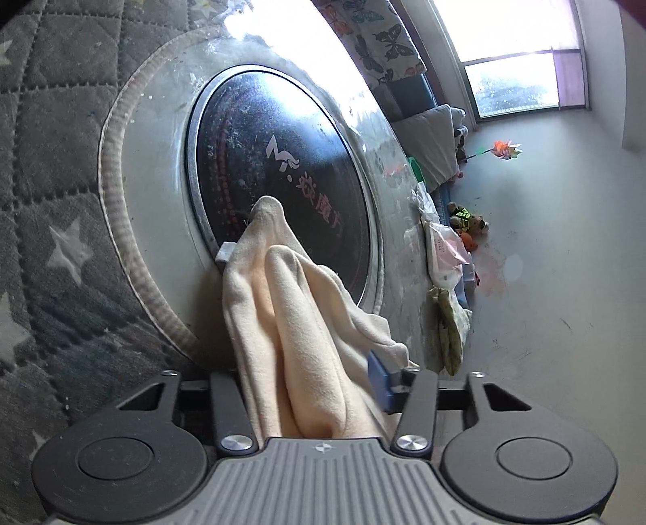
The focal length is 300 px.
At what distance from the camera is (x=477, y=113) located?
91.13 inches

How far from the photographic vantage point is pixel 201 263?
14.5cm

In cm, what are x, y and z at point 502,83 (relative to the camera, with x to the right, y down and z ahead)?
(168.0, -189.1, 200.2)

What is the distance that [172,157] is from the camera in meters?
0.133

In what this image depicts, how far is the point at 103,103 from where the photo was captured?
93 millimetres

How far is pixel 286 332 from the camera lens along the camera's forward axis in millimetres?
121

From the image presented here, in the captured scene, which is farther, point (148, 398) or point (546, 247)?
point (546, 247)

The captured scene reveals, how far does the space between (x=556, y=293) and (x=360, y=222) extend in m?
1.847

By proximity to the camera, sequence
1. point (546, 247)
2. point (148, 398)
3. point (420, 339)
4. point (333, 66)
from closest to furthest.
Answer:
1. point (148, 398)
2. point (333, 66)
3. point (420, 339)
4. point (546, 247)

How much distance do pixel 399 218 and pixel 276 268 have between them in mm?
352

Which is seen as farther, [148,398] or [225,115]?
[225,115]

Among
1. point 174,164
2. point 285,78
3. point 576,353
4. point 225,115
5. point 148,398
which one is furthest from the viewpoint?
point 576,353

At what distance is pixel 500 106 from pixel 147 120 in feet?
10.682

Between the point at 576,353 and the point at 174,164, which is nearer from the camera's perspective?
the point at 174,164

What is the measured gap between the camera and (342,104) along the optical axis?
0.336 m

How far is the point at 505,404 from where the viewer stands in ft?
0.248

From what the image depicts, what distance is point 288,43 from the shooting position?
242mm

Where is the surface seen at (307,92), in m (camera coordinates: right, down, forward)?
(-0.018, -0.197, 0.264)

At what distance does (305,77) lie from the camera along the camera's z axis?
263mm

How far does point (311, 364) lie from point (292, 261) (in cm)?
5.4

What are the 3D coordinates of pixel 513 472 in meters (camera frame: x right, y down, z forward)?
(0.038, 0.038, 0.043)

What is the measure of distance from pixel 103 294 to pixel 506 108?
3.343 meters

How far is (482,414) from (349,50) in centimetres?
175.2
